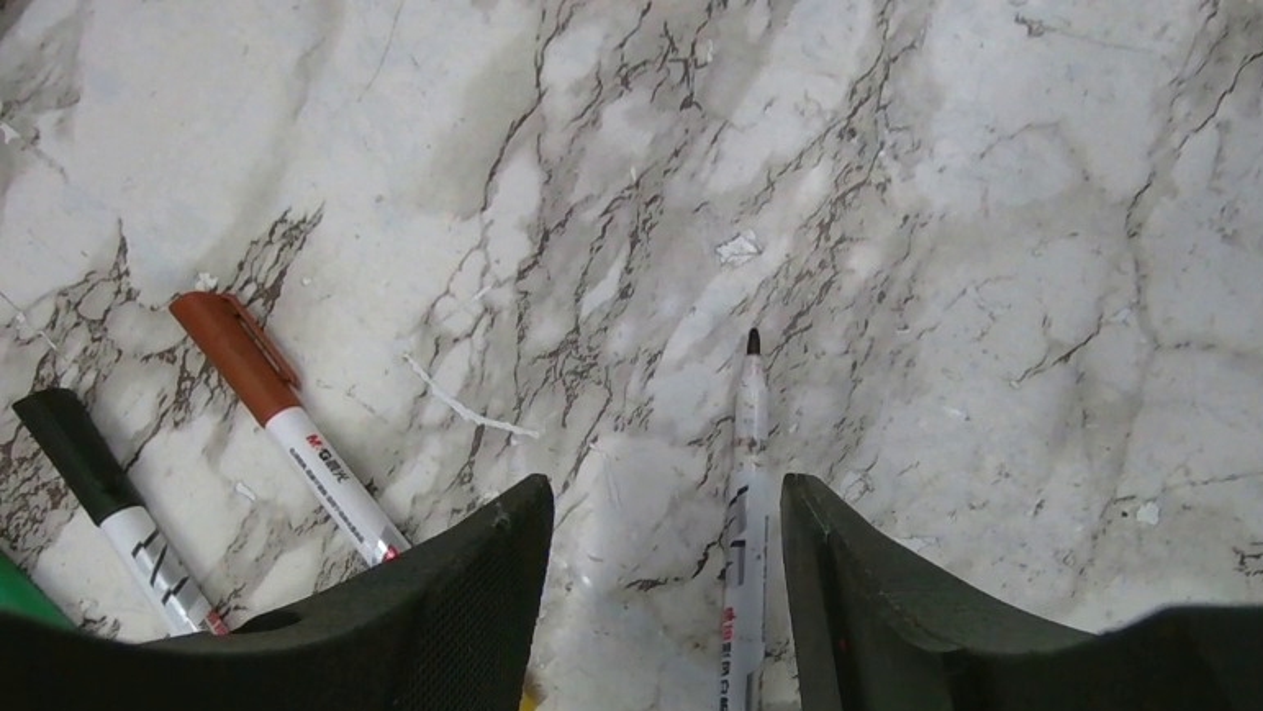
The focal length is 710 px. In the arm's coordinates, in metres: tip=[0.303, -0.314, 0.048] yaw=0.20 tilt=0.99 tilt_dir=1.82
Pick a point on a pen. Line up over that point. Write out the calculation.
Pen: pixel (49, 410)
Spot straight below the gripper: (680, 489)
Offset right in the image: about -0.163 m
Offset up in the image: about 0.020 m
Image right, in the arm's axes = (cos(yaw), sin(yaw)) = (cos(0.20), sin(0.20)) = (0.980, 0.199)
Image up, in the arm's axes = (-sin(yaw), cos(yaw)) = (-0.199, 0.980)
Move = offset right * image right + offset up * image up = -0.163 * (0.980, 0.199) + 0.020 * (-0.199, 0.980) = (-0.164, -0.013) m
New position = tip + move = (0.303, -0.314) + (-0.164, -0.013) = (0.139, -0.327) m
Distance to move = sqrt((-0.164)^2 + (-0.013)^2) = 0.165 m
Lined up already (within 0.02 m)? 0.165 >= 0.02, so no
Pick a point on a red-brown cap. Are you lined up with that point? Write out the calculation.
Red-brown cap: pixel (210, 312)
Spot straight below the gripper: (680, 489)
Offset right in the image: about -0.121 m
Offset up in the image: about 0.045 m
Image right, in the arm's axes = (cos(yaw), sin(yaw)) = (cos(0.20), sin(0.20)) = (0.980, 0.199)
Image up, in the arm's axes = (-sin(yaw), cos(yaw)) = (-0.199, 0.980)
Move = offset right * image right + offset up * image up = -0.121 * (0.980, 0.199) + 0.045 * (-0.199, 0.980) = (-0.128, 0.020) m
New position = tip + move = (0.303, -0.314) + (-0.128, 0.020) = (0.175, -0.294) m
Distance to move = sqrt((-0.128)^2 + 0.020^2) = 0.130 m
Lined up (within 0.02 m)? 0.130 >= 0.02, so no
